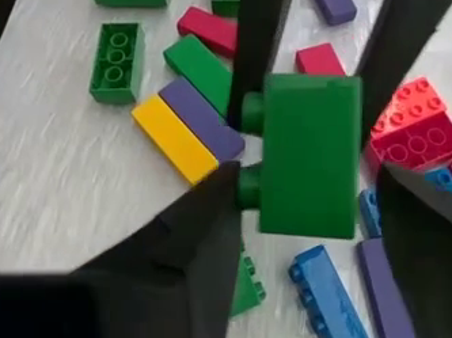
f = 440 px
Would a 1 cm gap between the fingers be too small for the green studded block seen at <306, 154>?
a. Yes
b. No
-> a. Yes
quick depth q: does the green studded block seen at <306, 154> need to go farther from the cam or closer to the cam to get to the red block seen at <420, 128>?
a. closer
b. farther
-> b. farther
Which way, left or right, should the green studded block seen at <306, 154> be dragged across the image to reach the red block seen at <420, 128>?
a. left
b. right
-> b. right
